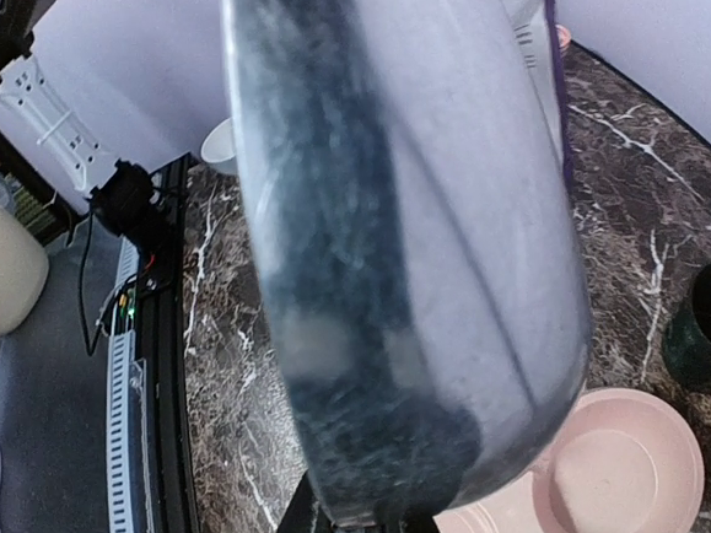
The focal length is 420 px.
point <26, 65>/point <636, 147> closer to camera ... point <26, 65>
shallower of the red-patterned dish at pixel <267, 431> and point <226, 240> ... red-patterned dish not visible
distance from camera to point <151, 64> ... 58.1 centimeters
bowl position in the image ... <626, 478>
